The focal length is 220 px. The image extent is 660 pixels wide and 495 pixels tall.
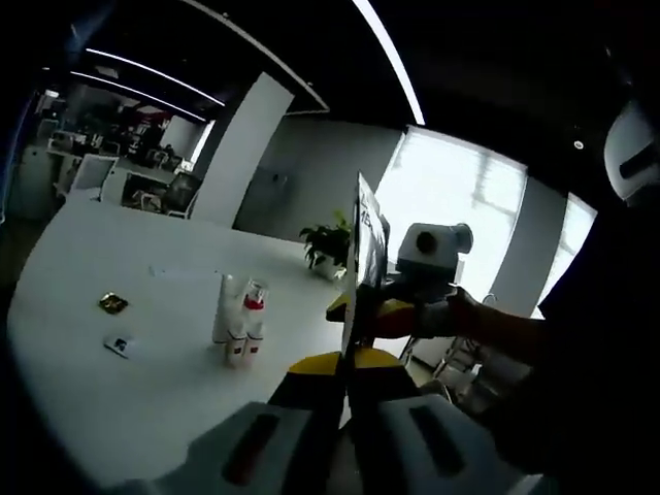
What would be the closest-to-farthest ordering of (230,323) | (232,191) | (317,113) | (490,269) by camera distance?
1. (230,323)
2. (490,269)
3. (232,191)
4. (317,113)

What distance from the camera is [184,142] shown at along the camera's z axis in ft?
14.369

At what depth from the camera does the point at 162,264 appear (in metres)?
0.515

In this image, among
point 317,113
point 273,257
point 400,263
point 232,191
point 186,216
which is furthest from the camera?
point 317,113

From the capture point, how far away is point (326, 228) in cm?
117.8

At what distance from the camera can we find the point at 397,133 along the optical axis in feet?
8.675

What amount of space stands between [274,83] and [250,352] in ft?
11.002

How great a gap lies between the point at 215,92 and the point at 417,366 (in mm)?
6408

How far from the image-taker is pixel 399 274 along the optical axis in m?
0.253

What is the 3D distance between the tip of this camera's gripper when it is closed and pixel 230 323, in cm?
29.8

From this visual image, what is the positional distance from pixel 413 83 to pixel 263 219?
3.003 metres

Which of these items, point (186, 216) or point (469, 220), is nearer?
point (186, 216)

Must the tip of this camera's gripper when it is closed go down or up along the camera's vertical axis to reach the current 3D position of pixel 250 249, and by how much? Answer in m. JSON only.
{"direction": "up", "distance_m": 0.044}

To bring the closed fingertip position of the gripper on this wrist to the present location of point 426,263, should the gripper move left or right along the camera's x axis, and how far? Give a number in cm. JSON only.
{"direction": "right", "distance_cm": 10.5}

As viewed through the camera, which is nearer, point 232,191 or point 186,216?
point 186,216

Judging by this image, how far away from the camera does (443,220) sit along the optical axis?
229.4cm

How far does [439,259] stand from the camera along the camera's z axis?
0.220 meters

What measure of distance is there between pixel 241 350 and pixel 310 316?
38.1cm

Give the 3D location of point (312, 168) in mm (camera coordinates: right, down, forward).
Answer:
(-326, -1226, 3216)

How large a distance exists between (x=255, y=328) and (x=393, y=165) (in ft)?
9.198

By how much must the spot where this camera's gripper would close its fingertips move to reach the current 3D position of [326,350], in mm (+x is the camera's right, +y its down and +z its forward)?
(-18, 230, 428)

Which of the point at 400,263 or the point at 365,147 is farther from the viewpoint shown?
the point at 365,147

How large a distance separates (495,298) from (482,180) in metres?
1.355

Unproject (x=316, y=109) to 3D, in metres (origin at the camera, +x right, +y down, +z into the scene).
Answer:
(-0.315, -2.417, 3.267)

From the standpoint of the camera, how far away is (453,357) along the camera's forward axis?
179.0 centimetres

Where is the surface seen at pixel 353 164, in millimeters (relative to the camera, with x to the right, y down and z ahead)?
(269, -1170, 2904)

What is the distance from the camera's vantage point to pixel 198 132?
459.0 cm
